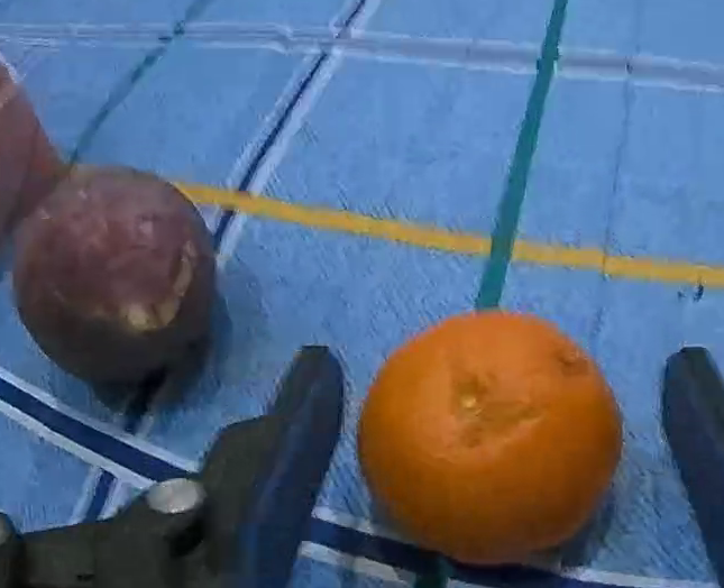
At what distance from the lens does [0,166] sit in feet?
0.672

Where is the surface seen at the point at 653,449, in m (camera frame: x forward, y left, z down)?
(0.129, -0.058, 0.033)

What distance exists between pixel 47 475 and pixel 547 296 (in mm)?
131

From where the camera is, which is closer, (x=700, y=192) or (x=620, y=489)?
(x=620, y=489)

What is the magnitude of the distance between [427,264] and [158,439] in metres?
0.079

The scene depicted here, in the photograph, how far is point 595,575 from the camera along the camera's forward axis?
118 millimetres

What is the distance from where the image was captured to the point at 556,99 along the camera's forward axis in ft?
0.648

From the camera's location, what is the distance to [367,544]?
13.5 cm

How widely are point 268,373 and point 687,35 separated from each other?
0.569 feet

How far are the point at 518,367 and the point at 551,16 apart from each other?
0.529 feet

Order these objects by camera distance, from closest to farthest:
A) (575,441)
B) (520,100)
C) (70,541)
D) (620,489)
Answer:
(70,541), (575,441), (620,489), (520,100)

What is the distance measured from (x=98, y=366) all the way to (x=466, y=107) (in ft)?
0.427

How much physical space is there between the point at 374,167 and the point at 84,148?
0.371 ft

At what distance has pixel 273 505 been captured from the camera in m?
0.089

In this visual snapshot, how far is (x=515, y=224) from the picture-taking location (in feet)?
0.567

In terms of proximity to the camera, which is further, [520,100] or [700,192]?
[520,100]

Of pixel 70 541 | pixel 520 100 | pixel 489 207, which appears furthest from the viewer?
pixel 520 100

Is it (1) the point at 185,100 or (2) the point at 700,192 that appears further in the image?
(1) the point at 185,100

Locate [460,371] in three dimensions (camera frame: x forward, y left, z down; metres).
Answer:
(0.113, -0.016, 0.013)

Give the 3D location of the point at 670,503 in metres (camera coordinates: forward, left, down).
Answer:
(0.122, -0.058, 0.043)

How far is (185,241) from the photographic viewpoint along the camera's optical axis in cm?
15.0

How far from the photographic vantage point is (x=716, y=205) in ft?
0.526

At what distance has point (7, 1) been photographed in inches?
13.58
